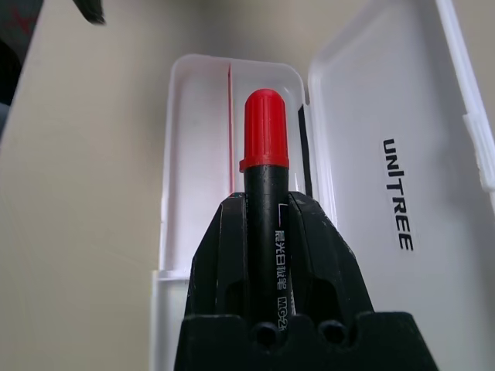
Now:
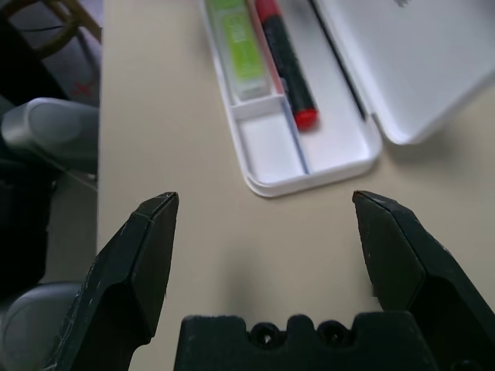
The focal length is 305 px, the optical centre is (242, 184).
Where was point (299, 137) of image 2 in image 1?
hidden
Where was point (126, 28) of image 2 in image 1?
[61, 83]
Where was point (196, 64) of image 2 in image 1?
[142, 175]
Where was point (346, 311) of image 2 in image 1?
out of view
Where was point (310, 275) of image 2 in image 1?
out of view
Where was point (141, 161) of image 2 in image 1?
[23, 312]
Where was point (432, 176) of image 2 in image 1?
out of view
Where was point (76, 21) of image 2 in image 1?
out of view
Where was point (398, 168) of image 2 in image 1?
out of view
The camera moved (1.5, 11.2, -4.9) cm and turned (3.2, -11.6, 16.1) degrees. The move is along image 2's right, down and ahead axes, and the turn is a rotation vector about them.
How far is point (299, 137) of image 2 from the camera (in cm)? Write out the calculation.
In image 1: hidden, so can't triangulate
Estimated depth ~ 20.1 cm
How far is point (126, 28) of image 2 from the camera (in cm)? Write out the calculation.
In image 1: (61, 83)
Lens distortion: small
With the camera's turn undone = (61, 83) rotated by (-3.2, 11.6, -16.1) degrees = (122, 150)
Shift in y = 150 - 28 = 122 px
Pixels from centre = 150 - 184 = -34 px
Depth = (focal length * move down - pixels from centre * move ahead) / shift = (305 * 11.2 - (-34) * (-4.9)) / 122 = (3416 - 166.6) / 122 = 3249.4 / 122 = 26.6 cm
